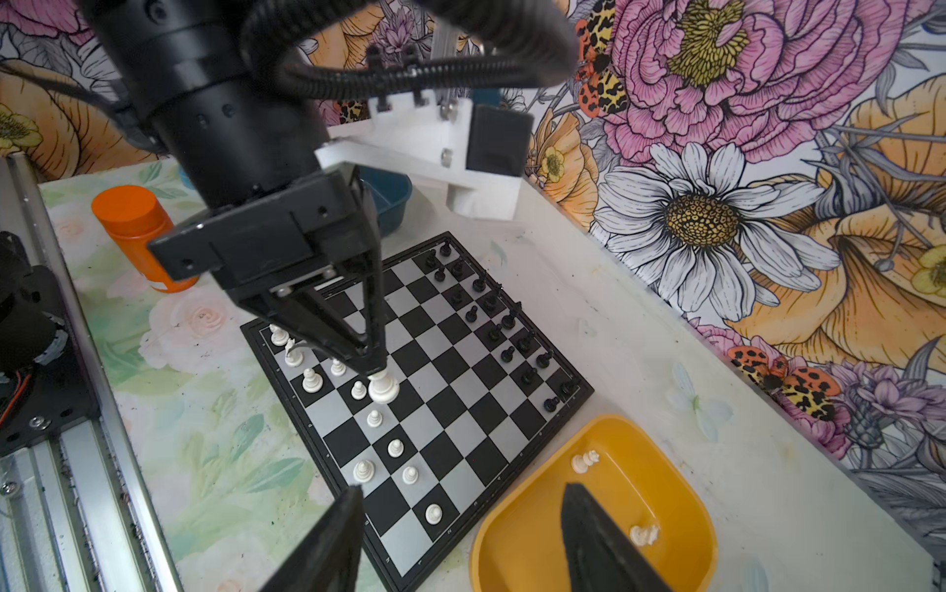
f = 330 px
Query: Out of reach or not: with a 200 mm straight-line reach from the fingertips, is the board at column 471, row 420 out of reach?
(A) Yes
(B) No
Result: A
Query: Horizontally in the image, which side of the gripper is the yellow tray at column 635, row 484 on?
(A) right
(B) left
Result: A
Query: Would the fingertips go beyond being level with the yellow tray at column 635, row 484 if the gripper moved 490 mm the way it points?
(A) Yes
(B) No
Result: A
